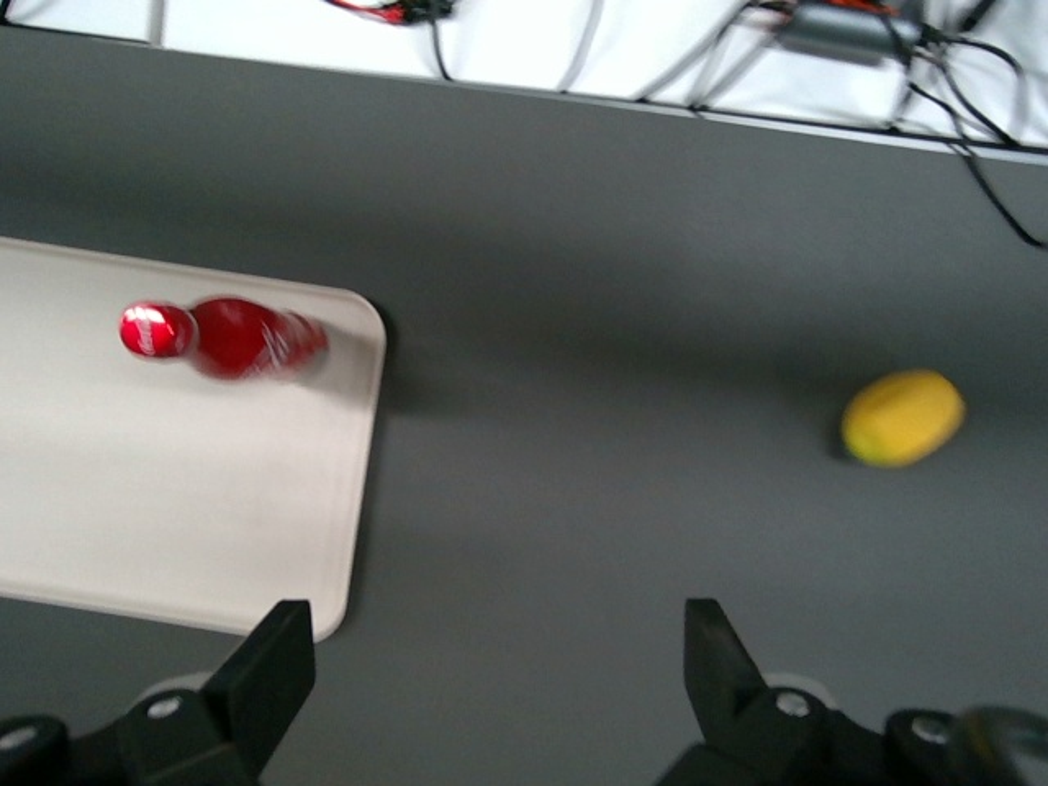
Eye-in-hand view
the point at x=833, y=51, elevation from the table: 0 mm
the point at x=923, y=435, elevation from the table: 48 mm
